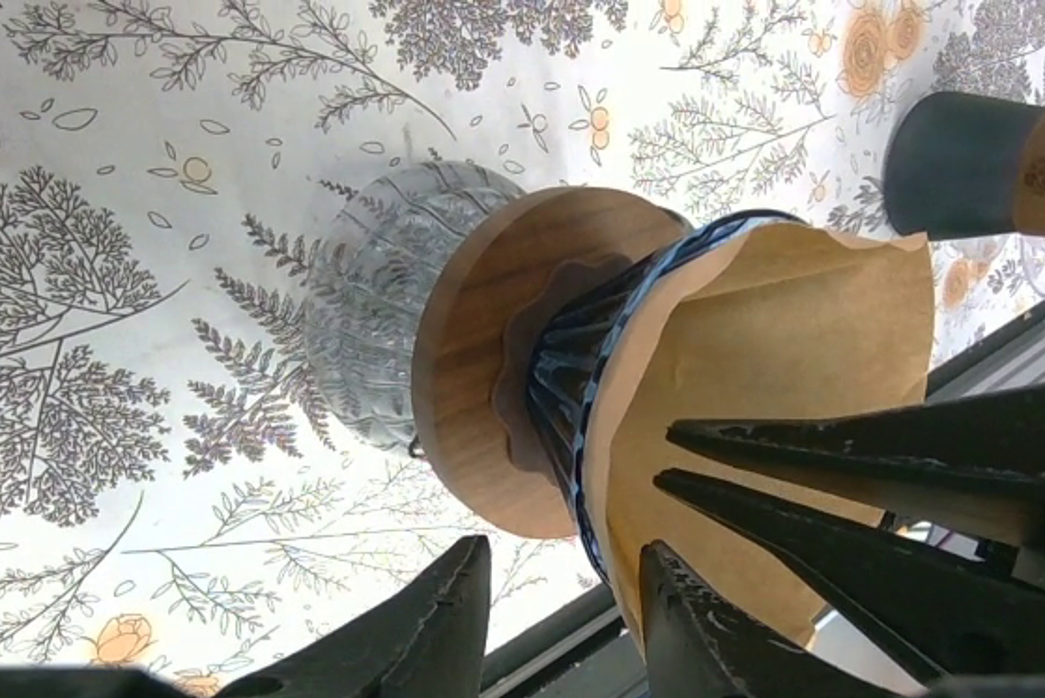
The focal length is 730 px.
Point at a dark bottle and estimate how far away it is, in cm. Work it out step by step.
Pixel: (989, 163)
Opposite edges: (1023, 235), (1026, 106)
Apparent size = √((1026 − 1023)² + (235 − 106)²) = 129 px
Actual size ≈ 7.0 cm
Distance = focal length × actual size ÷ apparent size = 730 × 7.0 ÷ 129 = 39.6 cm
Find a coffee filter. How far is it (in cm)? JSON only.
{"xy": [795, 337], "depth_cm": 19.0}
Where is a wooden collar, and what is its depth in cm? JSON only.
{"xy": [466, 356], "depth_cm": 17.8}
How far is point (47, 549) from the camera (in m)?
0.230
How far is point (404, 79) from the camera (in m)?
0.253
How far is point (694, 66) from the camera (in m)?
0.331
